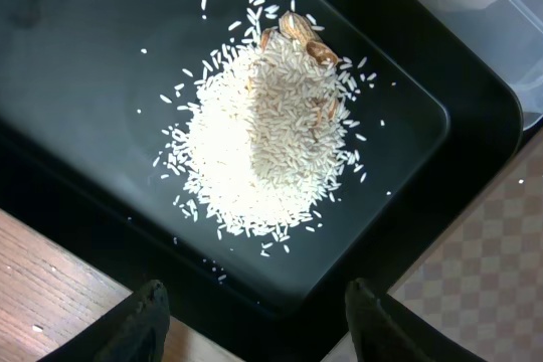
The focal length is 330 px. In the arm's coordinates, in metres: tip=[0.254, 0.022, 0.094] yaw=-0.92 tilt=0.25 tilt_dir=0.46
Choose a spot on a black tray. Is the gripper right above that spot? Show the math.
Black tray: pixel (45, 63)
Spot straight below the gripper: (245, 202)
Offset right in the image ~ -0.109 m
Offset up in the image ~ 0.078 m
Image right, in the arm's axes = (cos(yaw), sin(yaw)) = (cos(-0.92), sin(-0.92)) = (0.606, -0.796)
Image up, in the arm's axes = (-sin(yaw), cos(yaw)) = (0.796, 0.606)
Move = offset right * image right + offset up * image up = -0.109 * (0.606, -0.796) + 0.078 * (0.796, 0.606) = (-0.004, 0.134) m
Target = tip + move = (0.254, 0.022) + (-0.004, 0.134) = (0.250, 0.156) m
Distance to move = sqrt((-0.004)**2 + 0.134**2) = 0.134 m
Lined up (within 0.02 m)? 0.134 >= 0.02, so no
